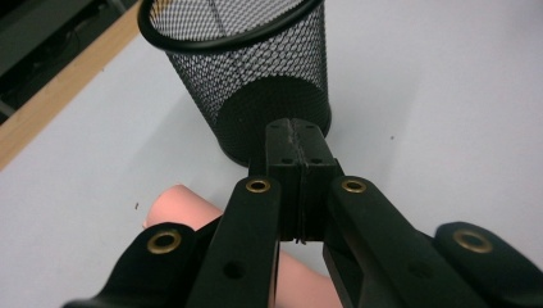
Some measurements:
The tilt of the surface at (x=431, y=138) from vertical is 90°.
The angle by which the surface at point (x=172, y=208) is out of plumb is 82°.
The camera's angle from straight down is 36°.
